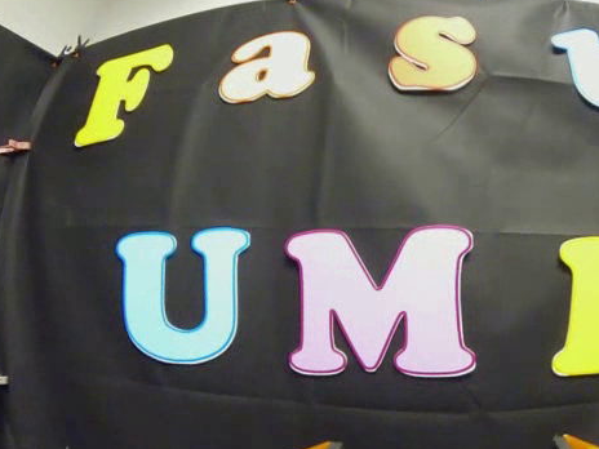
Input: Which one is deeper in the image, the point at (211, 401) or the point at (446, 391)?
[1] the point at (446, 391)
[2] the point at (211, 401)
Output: [2] the point at (211, 401)
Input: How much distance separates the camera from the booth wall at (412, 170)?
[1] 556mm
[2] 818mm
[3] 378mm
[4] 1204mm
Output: [2] 818mm
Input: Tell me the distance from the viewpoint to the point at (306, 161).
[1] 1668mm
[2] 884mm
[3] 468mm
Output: [2] 884mm
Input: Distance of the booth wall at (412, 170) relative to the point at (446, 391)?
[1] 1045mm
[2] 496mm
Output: [2] 496mm
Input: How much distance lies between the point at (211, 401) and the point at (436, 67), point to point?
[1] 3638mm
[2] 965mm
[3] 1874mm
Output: [2] 965mm
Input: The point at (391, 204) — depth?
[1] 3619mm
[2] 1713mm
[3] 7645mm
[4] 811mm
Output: [4] 811mm
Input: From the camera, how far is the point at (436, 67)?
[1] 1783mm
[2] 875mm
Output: [2] 875mm
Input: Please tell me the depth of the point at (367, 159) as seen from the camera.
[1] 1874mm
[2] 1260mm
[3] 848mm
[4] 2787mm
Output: [3] 848mm
